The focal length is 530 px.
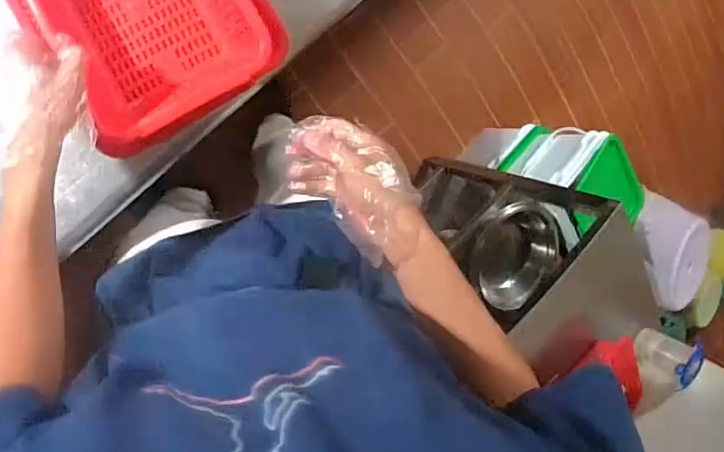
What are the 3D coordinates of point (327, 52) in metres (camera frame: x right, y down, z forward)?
(-0.087, -0.494, 1.462)

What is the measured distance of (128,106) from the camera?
512 mm

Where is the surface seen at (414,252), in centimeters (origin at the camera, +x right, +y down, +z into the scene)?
(4.8, 2.4, 47.8)

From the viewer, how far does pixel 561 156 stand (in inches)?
51.55

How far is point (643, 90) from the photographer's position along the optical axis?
2.13 m

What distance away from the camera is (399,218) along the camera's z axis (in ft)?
1.56

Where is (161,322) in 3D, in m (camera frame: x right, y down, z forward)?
(-0.145, 0.075, 0.368)

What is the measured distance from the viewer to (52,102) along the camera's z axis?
0.37 m

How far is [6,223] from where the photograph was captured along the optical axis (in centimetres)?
36.1

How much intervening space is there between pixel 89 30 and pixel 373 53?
1159 mm

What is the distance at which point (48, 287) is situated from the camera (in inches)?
15.32

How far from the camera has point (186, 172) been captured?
49.33 inches

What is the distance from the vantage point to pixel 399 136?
5.210 feet
